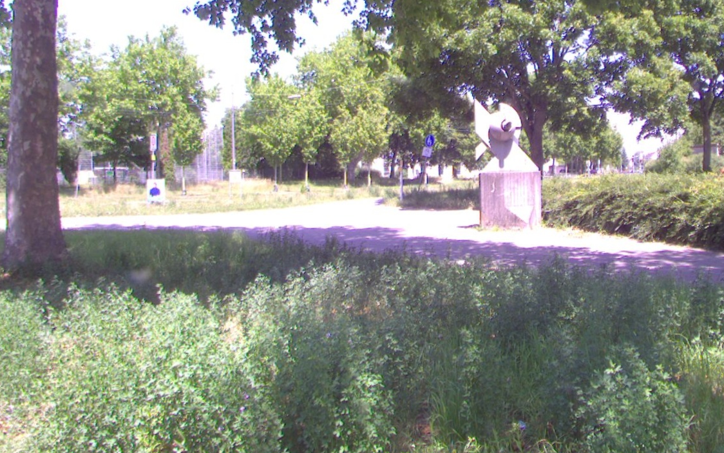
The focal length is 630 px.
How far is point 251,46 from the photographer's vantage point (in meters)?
13.5

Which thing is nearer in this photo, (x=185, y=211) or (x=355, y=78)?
(x=185, y=211)

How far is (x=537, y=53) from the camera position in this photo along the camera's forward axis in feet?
80.1

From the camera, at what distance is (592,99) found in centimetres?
2021

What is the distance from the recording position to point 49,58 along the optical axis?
898 cm

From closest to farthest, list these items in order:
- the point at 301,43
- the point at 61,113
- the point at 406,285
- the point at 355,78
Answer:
1. the point at 406,285
2. the point at 61,113
3. the point at 301,43
4. the point at 355,78

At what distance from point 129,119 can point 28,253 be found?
59.1 meters

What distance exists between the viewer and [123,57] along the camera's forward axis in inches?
2275

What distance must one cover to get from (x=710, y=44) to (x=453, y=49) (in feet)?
44.2

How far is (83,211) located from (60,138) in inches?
676

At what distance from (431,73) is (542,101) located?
4.87 meters

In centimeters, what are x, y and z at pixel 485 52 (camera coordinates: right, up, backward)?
(425, 576, -2117)

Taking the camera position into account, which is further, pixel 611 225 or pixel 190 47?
pixel 190 47

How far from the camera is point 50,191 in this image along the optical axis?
9.15 metres

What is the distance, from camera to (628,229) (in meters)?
13.3

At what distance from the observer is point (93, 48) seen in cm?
5330

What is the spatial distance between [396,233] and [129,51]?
4734 cm

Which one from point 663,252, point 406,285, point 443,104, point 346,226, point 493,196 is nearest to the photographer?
point 406,285

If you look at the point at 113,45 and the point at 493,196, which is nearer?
the point at 493,196

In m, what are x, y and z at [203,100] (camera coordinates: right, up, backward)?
(-13.48, 10.61, -57.03)

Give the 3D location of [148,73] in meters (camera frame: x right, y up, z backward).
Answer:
(-17.82, 12.60, -56.27)

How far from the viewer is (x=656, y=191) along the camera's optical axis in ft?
40.4

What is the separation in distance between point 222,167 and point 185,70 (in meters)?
21.8
